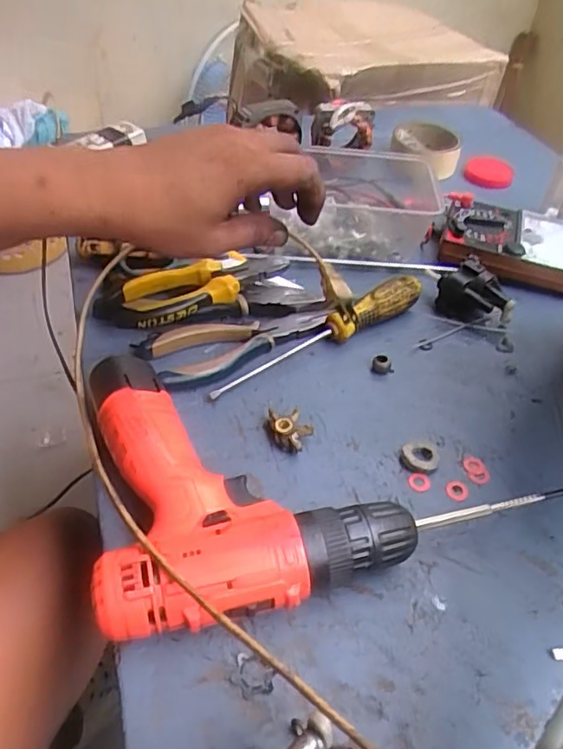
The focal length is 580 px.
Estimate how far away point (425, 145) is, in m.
0.707
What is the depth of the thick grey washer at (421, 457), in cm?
41.7
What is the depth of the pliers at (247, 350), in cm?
47.8
